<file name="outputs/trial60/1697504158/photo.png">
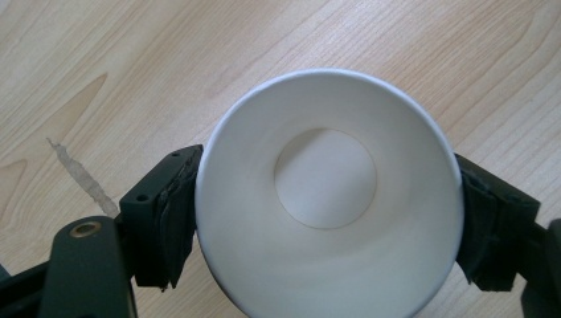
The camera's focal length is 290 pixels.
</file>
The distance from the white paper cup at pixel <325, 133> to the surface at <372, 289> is 8.2 centimetres.
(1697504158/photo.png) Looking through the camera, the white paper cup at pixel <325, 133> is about 14.6 centimetres away.
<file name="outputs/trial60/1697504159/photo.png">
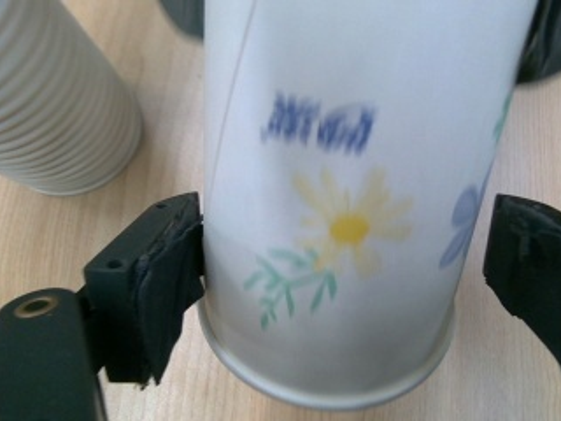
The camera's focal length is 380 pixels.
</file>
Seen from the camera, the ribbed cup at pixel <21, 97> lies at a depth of 13.3 centimetres.
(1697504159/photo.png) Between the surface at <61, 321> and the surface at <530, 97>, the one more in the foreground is the surface at <61, 321>.
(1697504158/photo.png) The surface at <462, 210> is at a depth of 7.5 centimetres.
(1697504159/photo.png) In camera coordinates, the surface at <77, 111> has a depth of 15.6 centimetres.
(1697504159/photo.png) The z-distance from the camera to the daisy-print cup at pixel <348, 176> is 5.8 centimetres.
